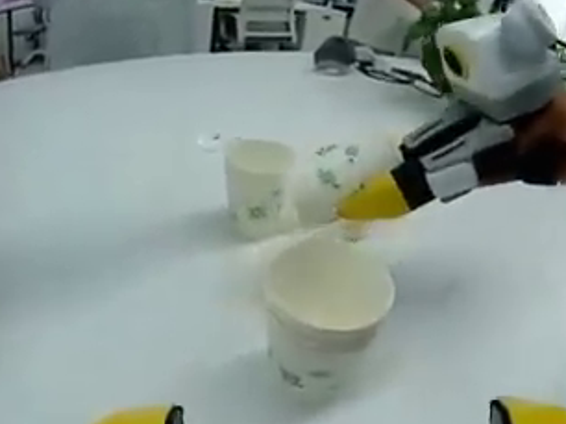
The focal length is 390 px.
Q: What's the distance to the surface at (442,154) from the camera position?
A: It's roughly 259mm from the lens.
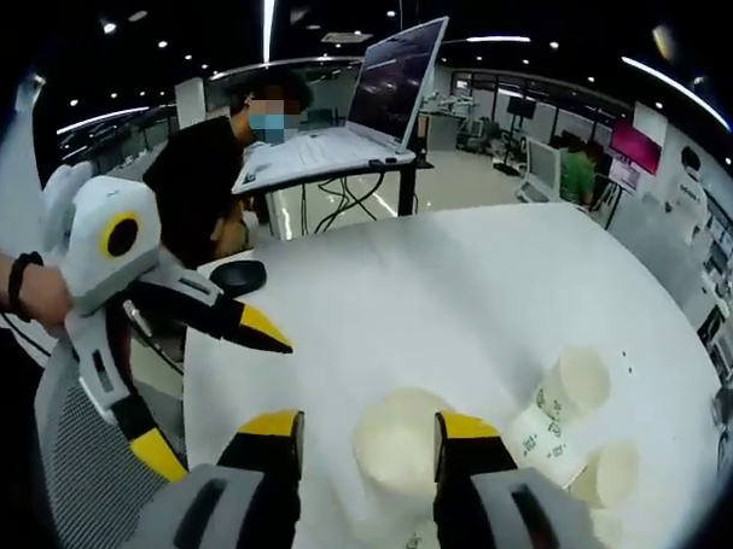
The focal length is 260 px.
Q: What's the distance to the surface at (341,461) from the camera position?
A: It's roughly 182mm from the lens.
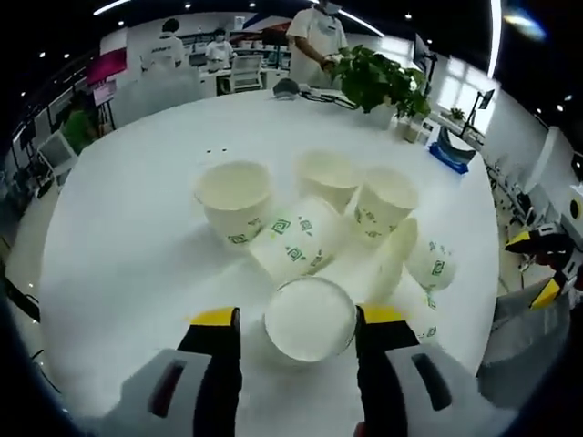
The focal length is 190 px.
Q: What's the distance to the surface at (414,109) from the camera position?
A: It's roughly 518mm from the lens.
